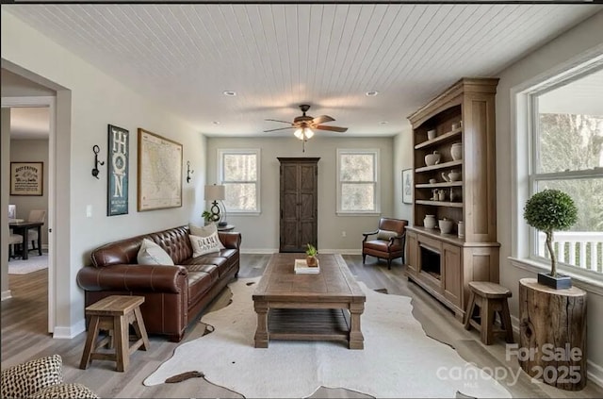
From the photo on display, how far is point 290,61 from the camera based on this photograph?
135 inches

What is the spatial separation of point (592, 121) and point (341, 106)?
2.93m

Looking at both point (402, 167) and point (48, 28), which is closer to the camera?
point (48, 28)

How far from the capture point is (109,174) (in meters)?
3.85

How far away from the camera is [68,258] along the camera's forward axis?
3289 millimetres

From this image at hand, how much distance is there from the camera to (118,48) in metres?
3.14

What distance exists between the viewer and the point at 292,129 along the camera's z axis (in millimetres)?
6605

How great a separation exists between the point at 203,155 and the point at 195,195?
1.05 metres

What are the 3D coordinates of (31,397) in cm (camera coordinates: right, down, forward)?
(-138, 101, 177)

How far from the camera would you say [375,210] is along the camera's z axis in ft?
24.5

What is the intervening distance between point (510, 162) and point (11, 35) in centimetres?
456

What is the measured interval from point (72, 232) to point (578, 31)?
4.73m

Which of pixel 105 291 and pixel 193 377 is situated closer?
pixel 193 377

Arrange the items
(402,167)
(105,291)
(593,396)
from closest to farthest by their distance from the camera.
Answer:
1. (593,396)
2. (105,291)
3. (402,167)

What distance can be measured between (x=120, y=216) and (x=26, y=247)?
4.19 metres

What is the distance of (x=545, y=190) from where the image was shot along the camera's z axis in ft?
10.3

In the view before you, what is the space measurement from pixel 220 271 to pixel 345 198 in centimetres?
378

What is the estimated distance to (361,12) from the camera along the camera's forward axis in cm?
259

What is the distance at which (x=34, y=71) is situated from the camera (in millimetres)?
2883

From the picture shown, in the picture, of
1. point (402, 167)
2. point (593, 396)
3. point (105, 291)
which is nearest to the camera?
point (593, 396)

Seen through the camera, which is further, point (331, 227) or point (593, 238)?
point (331, 227)

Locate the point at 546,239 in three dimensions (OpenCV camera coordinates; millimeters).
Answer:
(2053, 331, 2893)

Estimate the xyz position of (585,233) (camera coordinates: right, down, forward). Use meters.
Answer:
(2.37, 0.28, 2.89)
